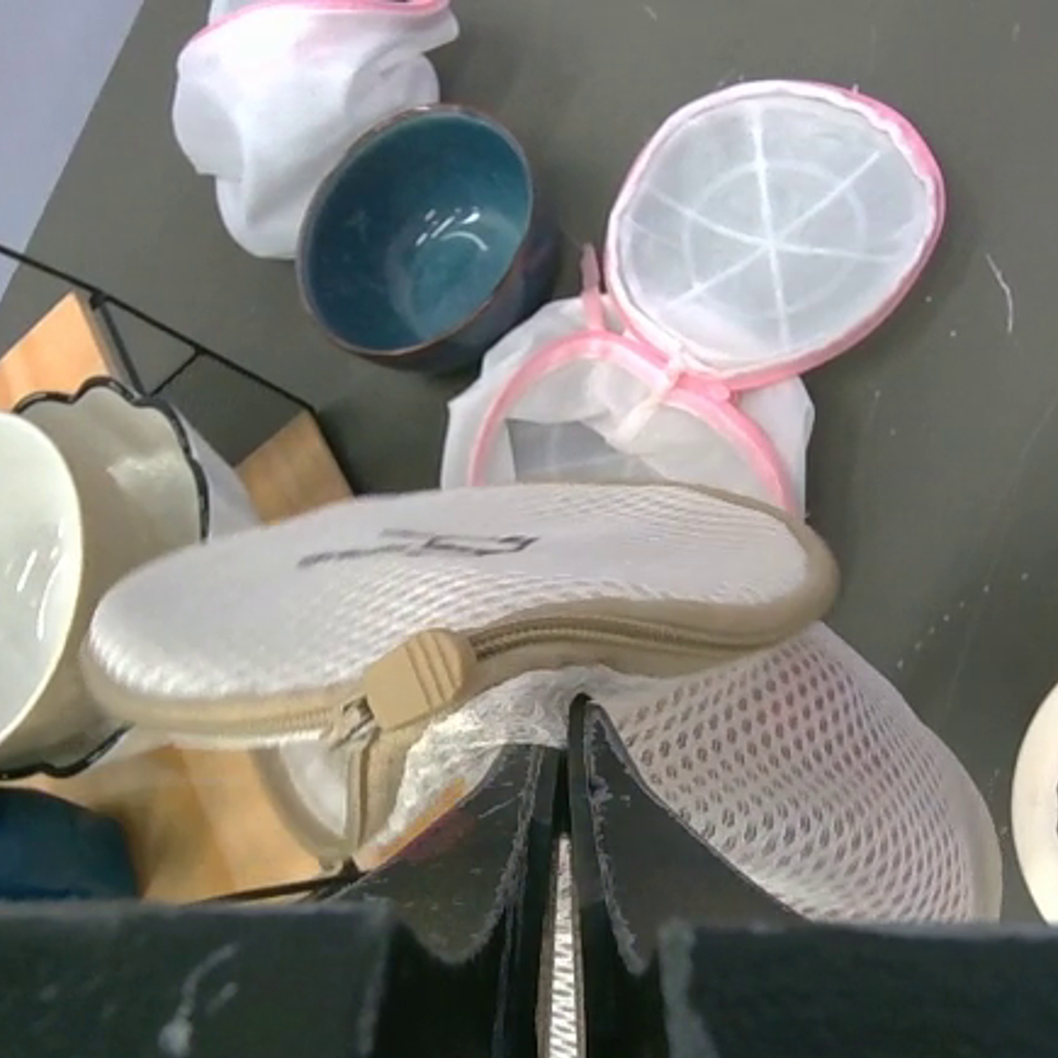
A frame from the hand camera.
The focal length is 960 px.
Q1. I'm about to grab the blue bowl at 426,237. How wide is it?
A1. 13.4 cm.

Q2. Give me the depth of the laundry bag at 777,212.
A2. 47.3 cm.

